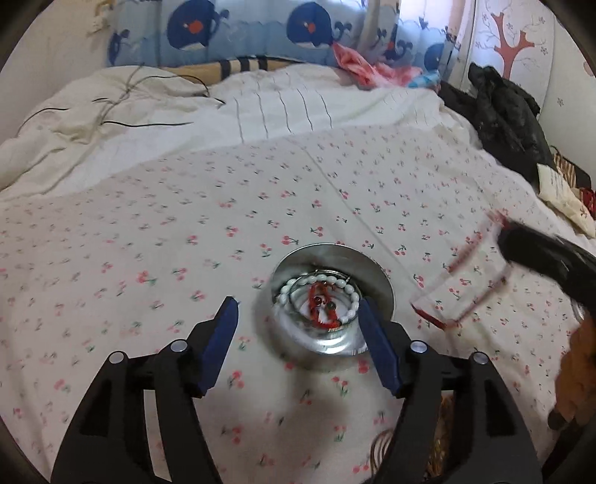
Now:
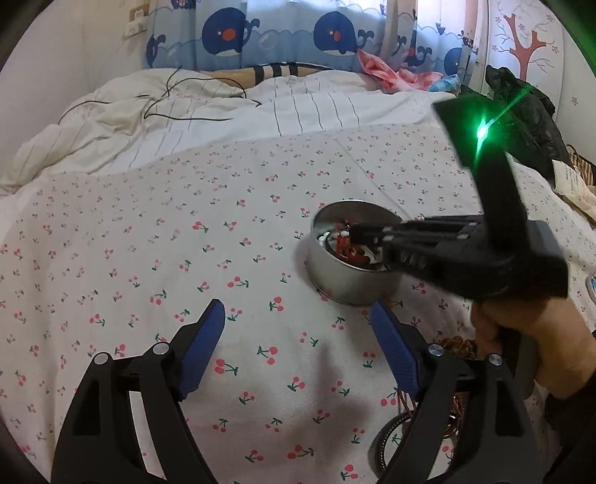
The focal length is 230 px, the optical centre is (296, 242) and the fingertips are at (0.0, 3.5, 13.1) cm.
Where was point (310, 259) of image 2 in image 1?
[272, 316]
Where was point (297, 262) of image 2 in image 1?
[256, 322]
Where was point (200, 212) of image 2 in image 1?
[147, 253]
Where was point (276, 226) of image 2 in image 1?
[233, 272]
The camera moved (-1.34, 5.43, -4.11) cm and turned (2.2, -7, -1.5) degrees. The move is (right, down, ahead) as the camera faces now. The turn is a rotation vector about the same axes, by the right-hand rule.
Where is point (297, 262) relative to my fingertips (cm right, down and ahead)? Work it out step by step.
Match in image 1: (256, 322)
Lens distortion: small
Corrected for the turn = (256, 322) rotated by (-2.2, 7, 1.5) degrees = (282, 330)
Shift in y = 330 - 262 = 68 px
Pixels from centre = 330 - 242 = 88 px
Depth = (focal length * move down - pixels from centre * move ahead) / shift = (230 * 5.43 - 88 * (-4.11)) / 68 = (1248.9 - (-361.68)) / 68 = 1610.58 / 68 = 23.7 cm
Right of the camera = (x - centre x) * depth / focal length = (297 - 296) * 23.7 / 230 = 0.1 cm
Down from the camera = (y - centre y) * depth / focal length = (262 - 242) * 23.7 / 230 = 2.1 cm
From the fingertips = (right, down, depth) - fingertips = (0.1, 2.1, 23.7) - (0.0, 3.5, 13.1) = (0.1, -1.4, 10.6) cm
Between the fingers? no
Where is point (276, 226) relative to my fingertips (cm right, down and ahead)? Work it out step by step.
Match in image 1: (233, 272)
Lens distortion: small
Corrected for the turn = (233, 272) rotated by (-2.2, 7, 1.5) degrees = (261, 279)
Shift in y = 279 - 226 = 53 px
Pixels from centre = 279 - 242 = 37 px
Depth = (focal length * move down - pixels from centre * move ahead) / shift = (230 * 5.43 - 37 * (-4.11)) / 53 = (1248.9 - (-152.07)) / 53 = 1400.97 / 53 = 26.4 cm
Right of the camera = (x - centre x) * depth / focal length = (276 - 296) * 26.4 / 230 = -2.3 cm
Down from the camera = (y - centre y) * depth / focal length = (226 - 242) * 26.4 / 230 = -1.8 cm
From the fingertips = (right, down, depth) - fingertips = (-2.3, -1.8, 26.4) - (0.0, 3.5, 13.1) = (-2.3, -5.3, 13.3) cm
Between the fingers? no
